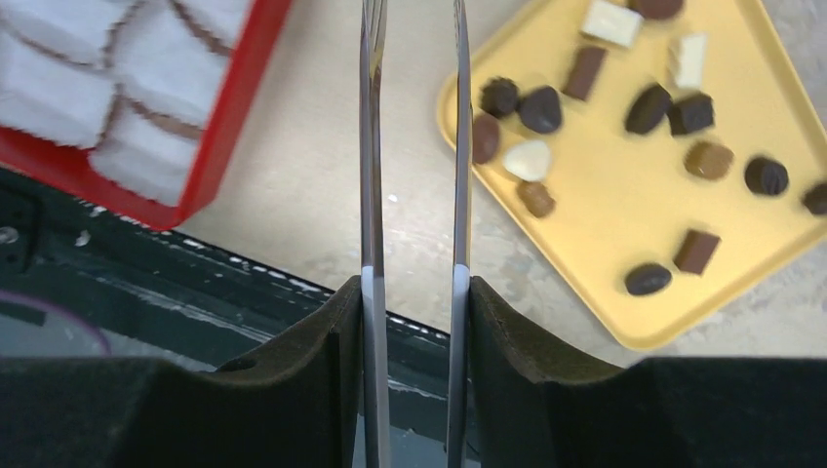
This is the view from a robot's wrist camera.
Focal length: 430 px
Which side of the frame, right or left, holds the yellow tray at <627, 194>? Right
If I poke the red box at <56, 165> on its right side, will it slide toward the centre of the photo? No
